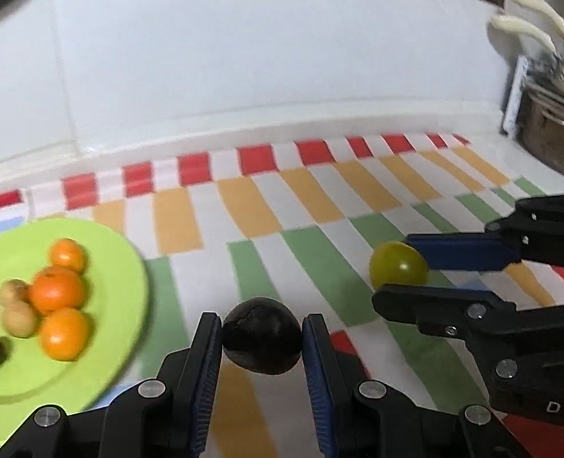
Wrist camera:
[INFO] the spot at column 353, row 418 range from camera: 7 cm
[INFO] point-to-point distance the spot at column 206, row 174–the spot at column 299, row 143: 12 cm
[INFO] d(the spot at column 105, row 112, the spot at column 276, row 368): 34 cm
